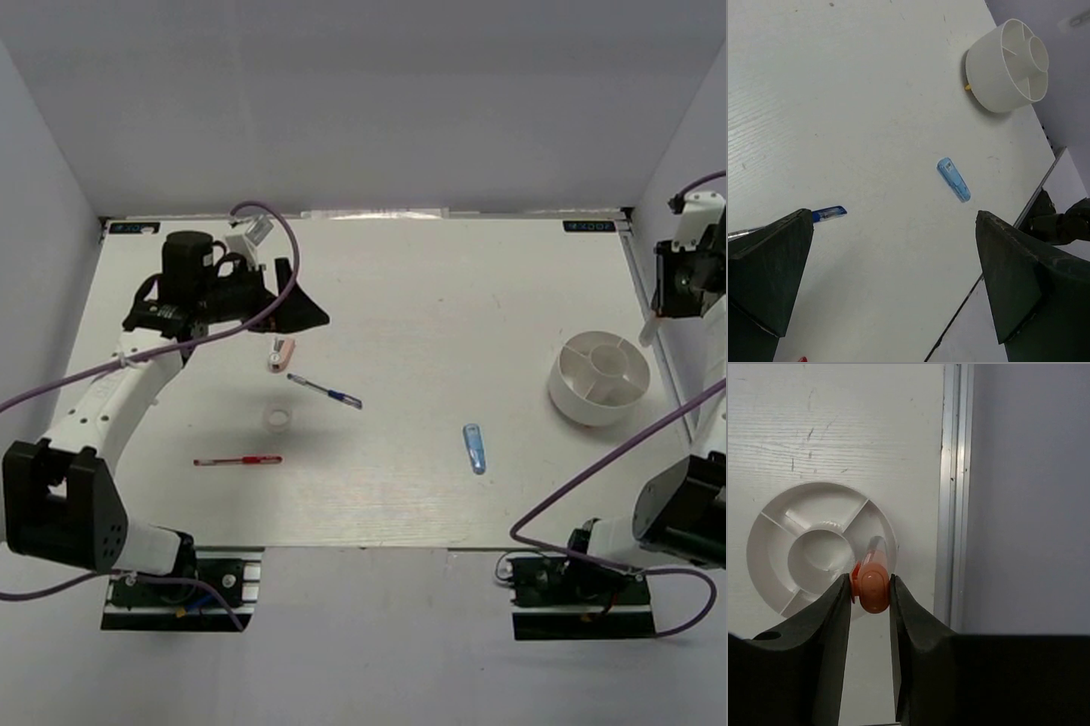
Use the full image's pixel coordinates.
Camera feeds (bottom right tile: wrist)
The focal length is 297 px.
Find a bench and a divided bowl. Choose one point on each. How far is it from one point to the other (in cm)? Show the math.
Bench: pixel (793, 424), depth ≈ 35.6 cm
Divided bowl: pixel (762, 537), depth ≈ 30.1 cm
Difference in the image plane ≈ 14.0 cm
Depth difference = 35.6 − 30.1 = 5.5 cm
Total distance = √(difference in the image plane² + depth difference²) = √(14.0² + 5.5²) = 15.0 cm
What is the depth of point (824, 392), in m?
0.35
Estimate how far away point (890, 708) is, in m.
0.43
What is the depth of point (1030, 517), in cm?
32.1
